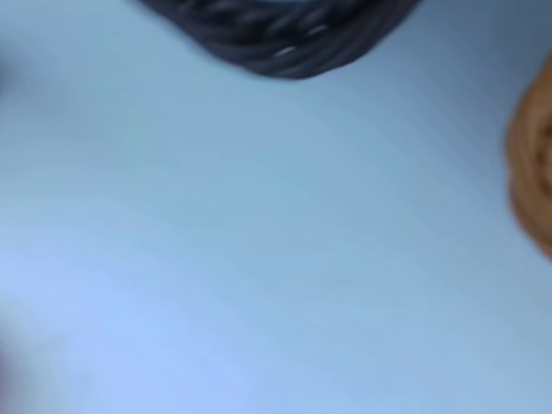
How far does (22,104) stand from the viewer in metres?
0.257

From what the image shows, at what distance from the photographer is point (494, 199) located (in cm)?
26.3

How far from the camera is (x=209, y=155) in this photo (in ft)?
0.855

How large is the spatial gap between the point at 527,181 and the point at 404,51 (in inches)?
3.30

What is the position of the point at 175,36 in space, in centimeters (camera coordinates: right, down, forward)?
(-3.6, -6.2, 25.7)

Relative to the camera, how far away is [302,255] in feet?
0.867

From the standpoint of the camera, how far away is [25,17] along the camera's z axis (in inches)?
10.03

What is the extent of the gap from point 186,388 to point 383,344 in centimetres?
7.4

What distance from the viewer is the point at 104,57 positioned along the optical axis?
0.257m

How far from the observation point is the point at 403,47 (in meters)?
0.257

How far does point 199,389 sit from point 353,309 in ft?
0.210

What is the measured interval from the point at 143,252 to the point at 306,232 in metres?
0.060

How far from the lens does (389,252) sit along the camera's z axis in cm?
26.4

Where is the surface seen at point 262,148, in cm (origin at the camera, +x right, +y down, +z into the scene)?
(-0.5, -2.1, 26.1)

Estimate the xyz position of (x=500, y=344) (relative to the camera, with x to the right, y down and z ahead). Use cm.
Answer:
(8.1, 5.0, 26.8)

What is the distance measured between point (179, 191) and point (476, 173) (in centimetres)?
10.8

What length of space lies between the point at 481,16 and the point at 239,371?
15.5cm

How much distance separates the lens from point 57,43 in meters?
0.256
